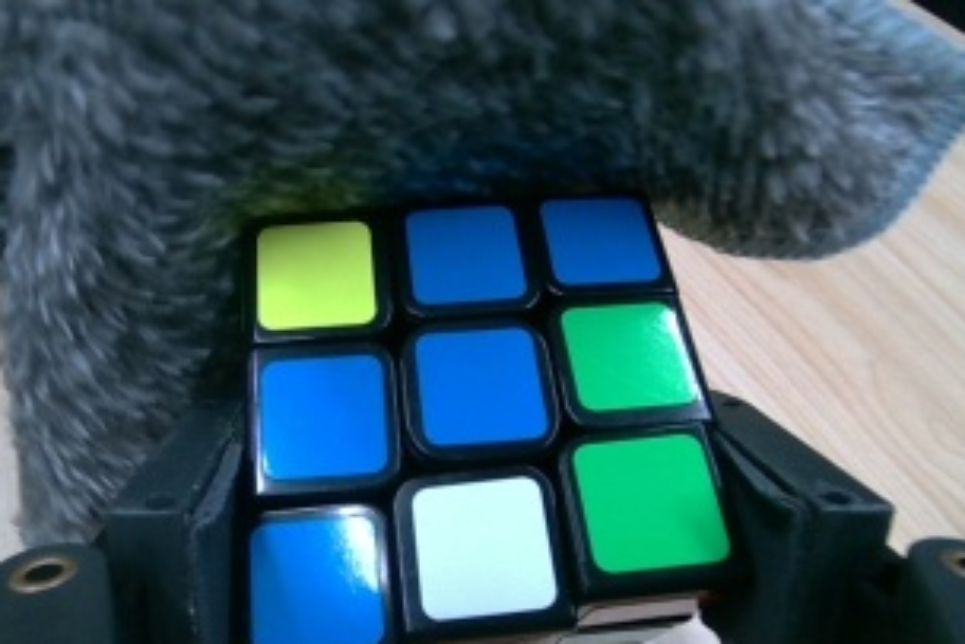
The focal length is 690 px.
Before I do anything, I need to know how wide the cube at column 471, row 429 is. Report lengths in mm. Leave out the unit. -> 54
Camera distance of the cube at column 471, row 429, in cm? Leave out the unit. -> 8.0
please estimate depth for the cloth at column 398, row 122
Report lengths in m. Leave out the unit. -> 0.094
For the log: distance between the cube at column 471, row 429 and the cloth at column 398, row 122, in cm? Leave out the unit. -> 4.4
